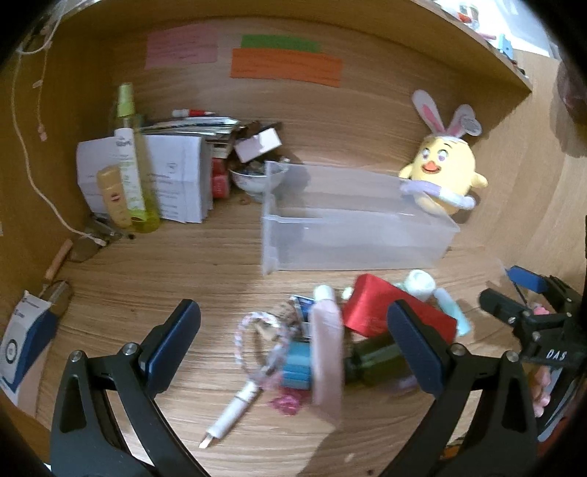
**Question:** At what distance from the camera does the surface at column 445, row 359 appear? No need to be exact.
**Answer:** 0.06 metres

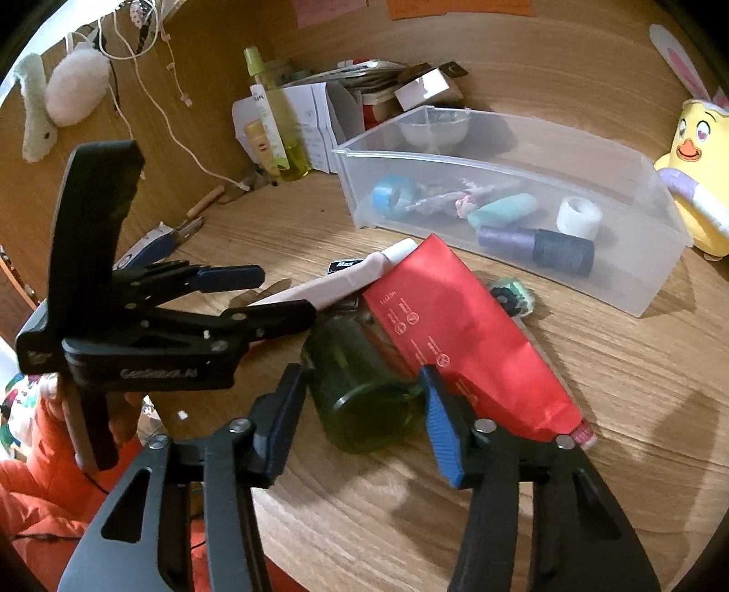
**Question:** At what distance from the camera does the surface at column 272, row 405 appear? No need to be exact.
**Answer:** 0.09 metres

